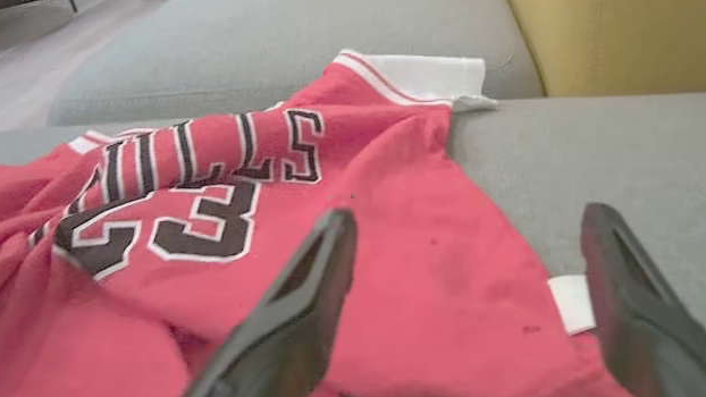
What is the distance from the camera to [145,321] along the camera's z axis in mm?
239

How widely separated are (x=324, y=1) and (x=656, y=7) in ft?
1.38

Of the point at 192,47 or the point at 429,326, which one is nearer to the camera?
the point at 429,326

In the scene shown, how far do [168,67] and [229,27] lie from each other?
9.3 centimetres

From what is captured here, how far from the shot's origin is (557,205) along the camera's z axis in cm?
28.0

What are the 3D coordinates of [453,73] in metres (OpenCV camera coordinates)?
(0.075, -0.095, 0.416)

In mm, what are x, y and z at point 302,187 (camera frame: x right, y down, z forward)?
(-27, -6, 321)

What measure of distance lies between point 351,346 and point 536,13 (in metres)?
0.58

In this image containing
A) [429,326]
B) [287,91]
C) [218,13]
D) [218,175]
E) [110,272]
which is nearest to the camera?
[429,326]

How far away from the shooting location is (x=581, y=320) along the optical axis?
0.20m

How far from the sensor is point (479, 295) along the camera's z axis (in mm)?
211

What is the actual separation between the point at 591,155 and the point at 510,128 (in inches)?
2.53

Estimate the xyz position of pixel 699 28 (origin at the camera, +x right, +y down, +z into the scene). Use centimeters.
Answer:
(30.9, -15.3, 45.2)

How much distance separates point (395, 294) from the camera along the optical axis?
21.1cm

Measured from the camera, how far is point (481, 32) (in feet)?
2.11

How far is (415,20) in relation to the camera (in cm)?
66.3

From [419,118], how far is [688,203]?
0.516ft

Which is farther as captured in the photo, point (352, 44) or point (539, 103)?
point (352, 44)

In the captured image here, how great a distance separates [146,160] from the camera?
30.6 cm

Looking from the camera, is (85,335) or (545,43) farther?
(545,43)

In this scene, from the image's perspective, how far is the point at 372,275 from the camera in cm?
22.4

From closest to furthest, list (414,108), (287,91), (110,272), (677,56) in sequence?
(110,272), (414,108), (677,56), (287,91)

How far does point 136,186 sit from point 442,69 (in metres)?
0.23
